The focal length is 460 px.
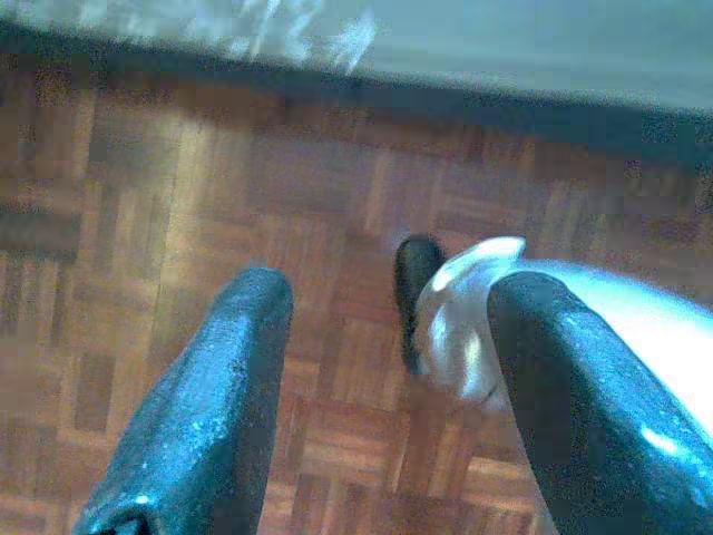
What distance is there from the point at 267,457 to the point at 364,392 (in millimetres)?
606

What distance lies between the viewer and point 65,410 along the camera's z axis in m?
0.67

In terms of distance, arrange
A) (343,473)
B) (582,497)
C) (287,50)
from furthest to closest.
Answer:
(343,473) → (287,50) → (582,497)

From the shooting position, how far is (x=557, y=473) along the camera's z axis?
0.232 feet

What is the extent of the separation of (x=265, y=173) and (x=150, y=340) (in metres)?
0.30

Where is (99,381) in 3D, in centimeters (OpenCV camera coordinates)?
(-38.6, 16.6, 66.2)

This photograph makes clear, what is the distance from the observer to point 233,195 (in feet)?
2.06

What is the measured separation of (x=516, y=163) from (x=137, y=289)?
56.9 centimetres

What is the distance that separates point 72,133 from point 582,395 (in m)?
0.73

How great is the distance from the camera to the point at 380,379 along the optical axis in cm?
66.2

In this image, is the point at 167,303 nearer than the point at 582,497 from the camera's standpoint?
No

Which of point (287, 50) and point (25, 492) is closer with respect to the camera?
point (287, 50)

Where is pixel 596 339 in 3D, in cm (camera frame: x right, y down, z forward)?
(3.7, 1.1, 7.0)

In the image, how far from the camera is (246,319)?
0.240 feet

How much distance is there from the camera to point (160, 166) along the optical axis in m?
0.62

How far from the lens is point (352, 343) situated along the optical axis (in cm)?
65.5

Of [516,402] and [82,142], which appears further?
[82,142]

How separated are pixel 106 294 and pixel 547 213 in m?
0.65

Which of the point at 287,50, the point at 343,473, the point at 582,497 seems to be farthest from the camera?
the point at 343,473

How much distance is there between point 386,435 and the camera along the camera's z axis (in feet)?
2.21

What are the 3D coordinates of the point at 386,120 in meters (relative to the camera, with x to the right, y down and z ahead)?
(0.037, -0.205, 0.614)

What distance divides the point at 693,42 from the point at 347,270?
1.474 feet

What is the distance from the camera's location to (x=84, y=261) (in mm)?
641
